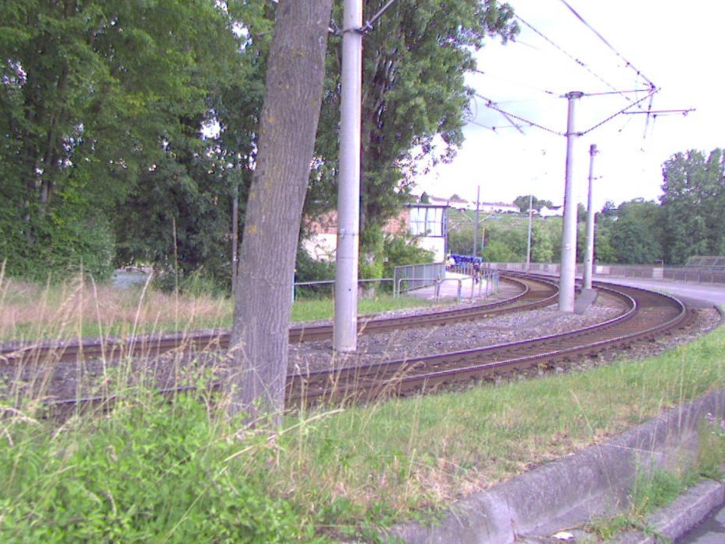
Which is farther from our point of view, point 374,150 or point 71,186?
point 374,150

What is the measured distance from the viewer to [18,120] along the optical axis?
16620 mm

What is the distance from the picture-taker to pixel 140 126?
63.2 feet

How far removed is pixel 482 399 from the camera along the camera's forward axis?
7209 mm

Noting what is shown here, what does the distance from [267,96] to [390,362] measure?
26.4 feet

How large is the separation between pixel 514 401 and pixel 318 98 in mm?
3544

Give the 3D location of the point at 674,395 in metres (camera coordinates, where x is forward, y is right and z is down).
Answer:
(7.78, 2.80, 1.11)

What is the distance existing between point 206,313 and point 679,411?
1266cm

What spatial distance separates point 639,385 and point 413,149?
2348cm

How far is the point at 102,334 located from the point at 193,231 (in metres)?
17.8

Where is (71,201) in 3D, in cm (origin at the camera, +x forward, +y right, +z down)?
(1940, -764, -180)

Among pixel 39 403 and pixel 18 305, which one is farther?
pixel 18 305

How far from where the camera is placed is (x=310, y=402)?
8113 mm

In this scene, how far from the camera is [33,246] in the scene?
18540mm

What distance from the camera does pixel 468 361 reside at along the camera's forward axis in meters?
13.1

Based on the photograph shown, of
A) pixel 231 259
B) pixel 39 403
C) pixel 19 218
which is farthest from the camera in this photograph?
pixel 231 259

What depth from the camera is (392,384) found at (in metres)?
9.47

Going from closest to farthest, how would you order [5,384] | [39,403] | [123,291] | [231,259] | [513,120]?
[39,403], [5,384], [123,291], [513,120], [231,259]

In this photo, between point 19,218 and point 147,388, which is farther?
point 19,218

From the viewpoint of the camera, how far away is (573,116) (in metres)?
25.3

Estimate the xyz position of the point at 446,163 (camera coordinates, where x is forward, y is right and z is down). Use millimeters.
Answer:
(32893, 3274, -4252)

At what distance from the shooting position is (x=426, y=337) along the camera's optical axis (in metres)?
16.2

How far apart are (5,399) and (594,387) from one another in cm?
605
